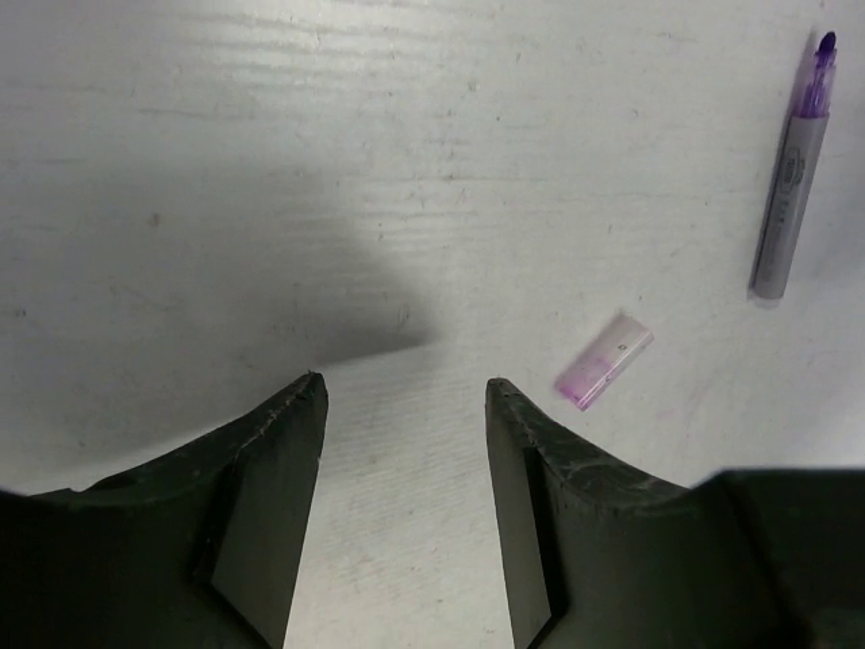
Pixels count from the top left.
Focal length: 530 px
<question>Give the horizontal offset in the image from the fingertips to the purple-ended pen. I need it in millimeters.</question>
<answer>139 mm to the right.</answer>
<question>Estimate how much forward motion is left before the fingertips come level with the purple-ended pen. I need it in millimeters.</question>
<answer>88 mm.</answer>
